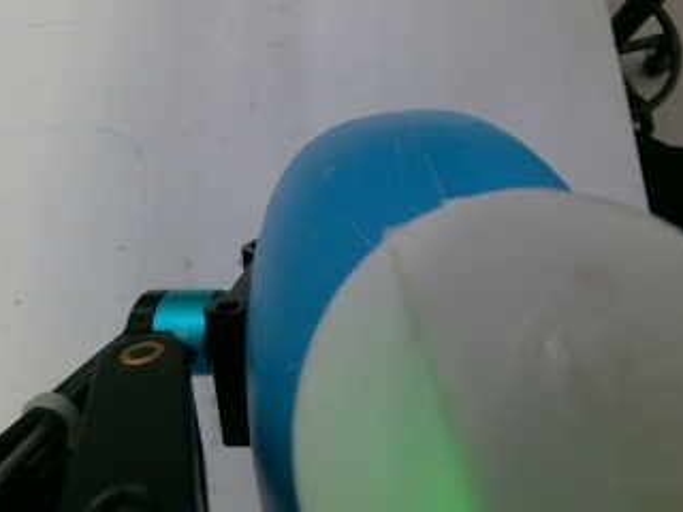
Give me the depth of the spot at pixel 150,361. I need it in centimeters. approx. 8.2 cm
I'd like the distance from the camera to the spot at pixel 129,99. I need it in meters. approx. 0.290 m
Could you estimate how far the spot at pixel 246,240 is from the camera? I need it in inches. approx. 10.6 in
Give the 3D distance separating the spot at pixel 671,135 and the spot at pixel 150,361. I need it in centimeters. approx. 105.8 cm
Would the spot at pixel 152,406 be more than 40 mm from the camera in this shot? yes
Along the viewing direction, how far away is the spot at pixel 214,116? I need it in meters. approx. 0.286 m
